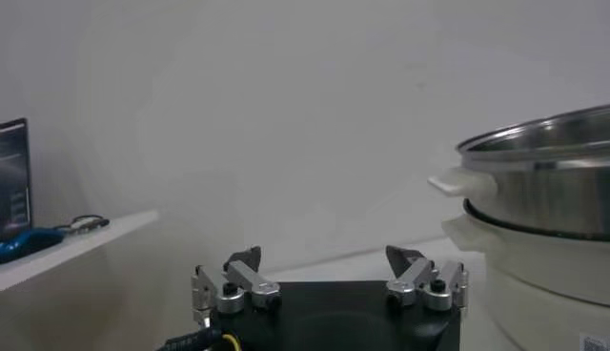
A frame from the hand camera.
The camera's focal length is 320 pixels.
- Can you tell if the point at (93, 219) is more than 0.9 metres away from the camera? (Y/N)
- N
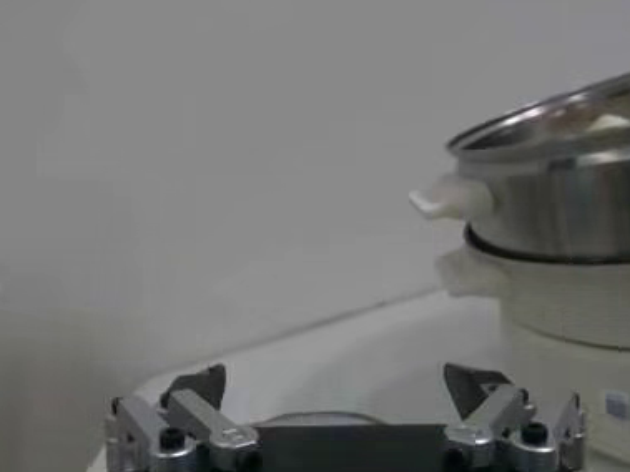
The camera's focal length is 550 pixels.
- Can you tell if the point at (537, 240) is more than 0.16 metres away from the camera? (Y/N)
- Y
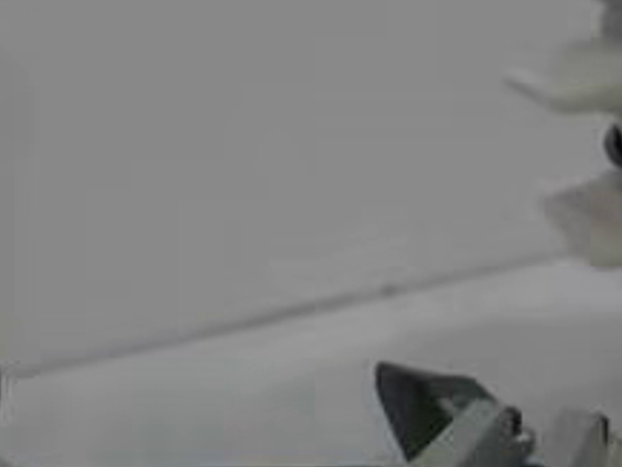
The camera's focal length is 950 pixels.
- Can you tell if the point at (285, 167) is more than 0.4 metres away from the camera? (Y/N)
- Y
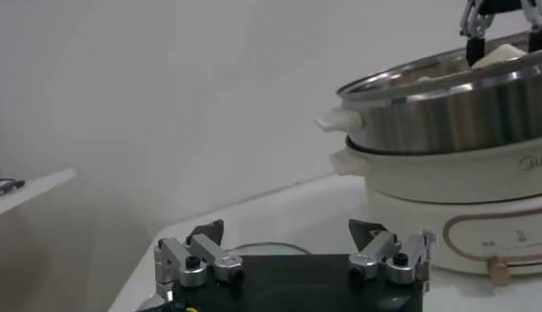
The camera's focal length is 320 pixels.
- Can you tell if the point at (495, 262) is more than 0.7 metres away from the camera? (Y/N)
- N
